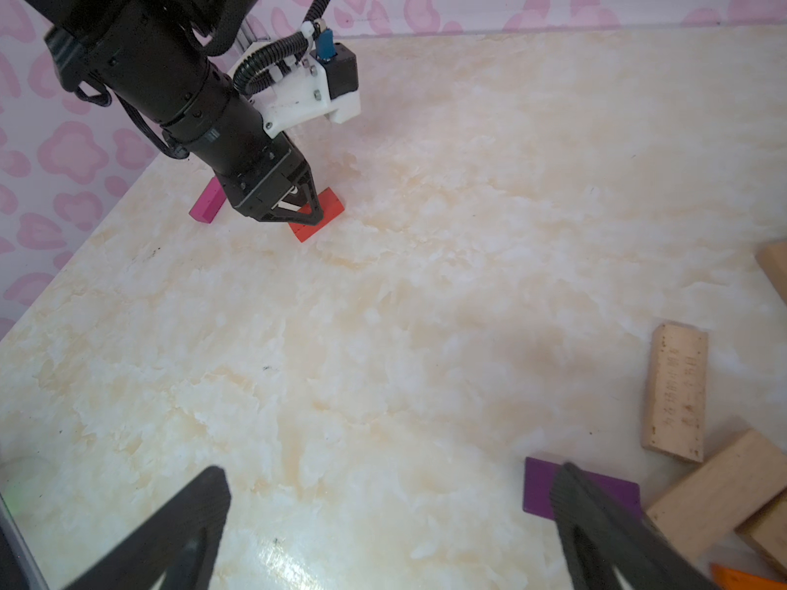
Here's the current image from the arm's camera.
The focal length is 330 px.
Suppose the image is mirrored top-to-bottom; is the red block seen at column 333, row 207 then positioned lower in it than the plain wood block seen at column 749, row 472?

Yes

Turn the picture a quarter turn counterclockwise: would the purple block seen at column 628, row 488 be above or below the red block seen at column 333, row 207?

Above

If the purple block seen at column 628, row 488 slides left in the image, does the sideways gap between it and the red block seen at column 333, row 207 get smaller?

Yes

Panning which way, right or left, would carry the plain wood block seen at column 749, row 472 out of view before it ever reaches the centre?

Left

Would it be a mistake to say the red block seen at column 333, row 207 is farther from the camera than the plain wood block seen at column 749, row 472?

No

